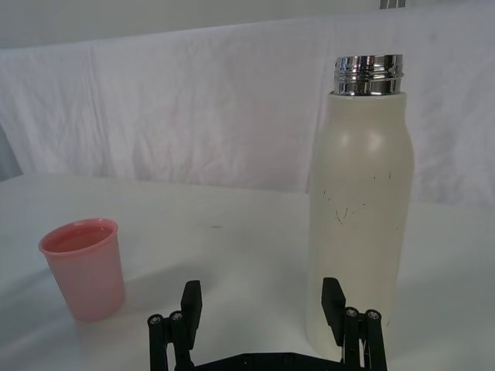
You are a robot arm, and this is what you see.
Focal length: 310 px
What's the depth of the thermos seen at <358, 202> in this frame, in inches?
8 in
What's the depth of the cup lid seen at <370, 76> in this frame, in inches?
7 in
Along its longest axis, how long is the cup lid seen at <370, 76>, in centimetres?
4 cm
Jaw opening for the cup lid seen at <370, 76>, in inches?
1 in
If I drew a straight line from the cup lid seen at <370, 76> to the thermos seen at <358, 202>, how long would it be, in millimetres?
79 mm
